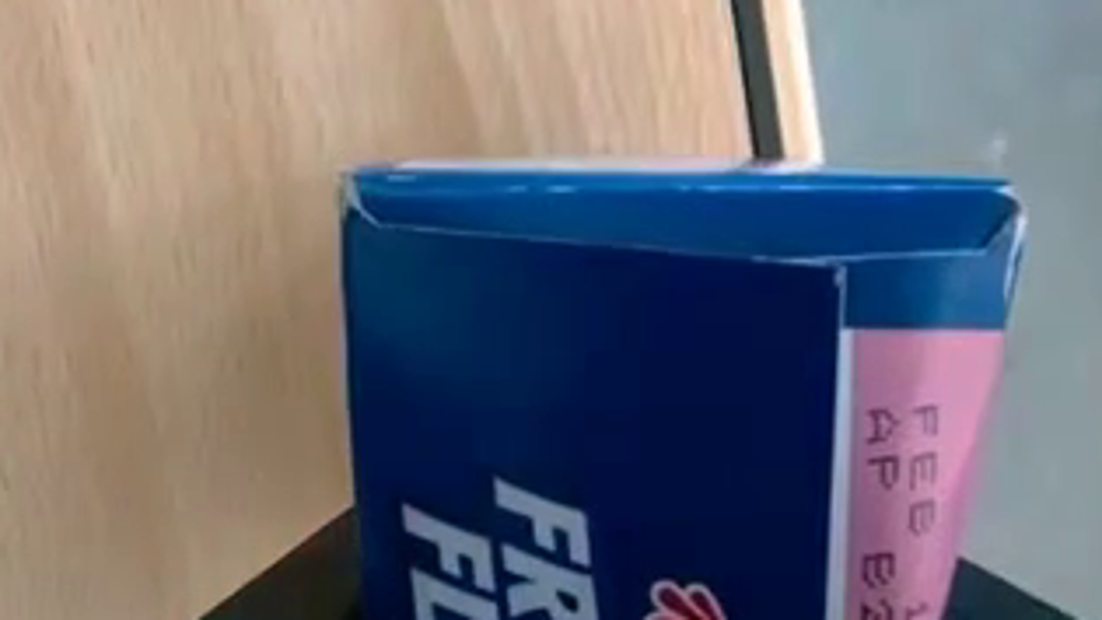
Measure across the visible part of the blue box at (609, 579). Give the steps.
True size ≈ 3.8 cm
Edges: (362, 579), (949, 579)
Size in the image = 949 - 362 = 587 px
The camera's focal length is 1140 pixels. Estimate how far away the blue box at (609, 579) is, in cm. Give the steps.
Distance from the camera = focal length × true size / size in the image = 1140 × 3.8 / 587 = 7.4 cm
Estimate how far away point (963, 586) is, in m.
0.083
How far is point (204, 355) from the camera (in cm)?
18.8
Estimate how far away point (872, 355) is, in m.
0.065
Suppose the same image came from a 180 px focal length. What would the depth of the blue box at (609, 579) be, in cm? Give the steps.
Distance from the camera = focal length × true size / size in the image = 180 × 3.8 / 587 = 1.2 cm
